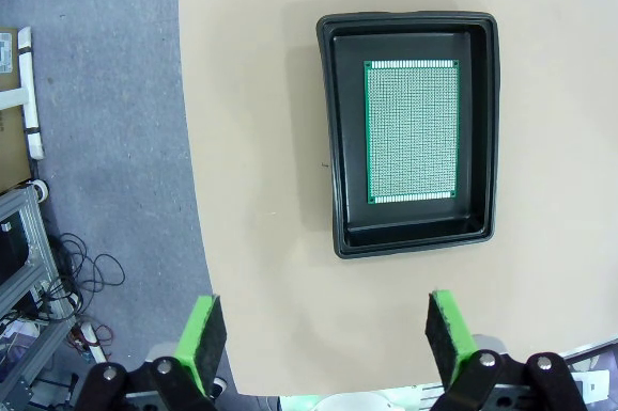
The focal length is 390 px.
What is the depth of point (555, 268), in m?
0.366
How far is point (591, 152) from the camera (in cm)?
32.6
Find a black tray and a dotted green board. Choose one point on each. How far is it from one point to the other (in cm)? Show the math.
Black tray: pixel (381, 228), depth ≈ 33.3 cm
Dotted green board: pixel (412, 95), depth ≈ 30.3 cm
Gap in the image plane ≈ 11.4 cm
Depth gap = 33.3 - 30.3 = 3.0 cm
Straight-line distance = √(gap in the image plane² + depth gap²) = √(11.4² + 3.0²) = 11.8 cm
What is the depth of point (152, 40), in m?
1.078
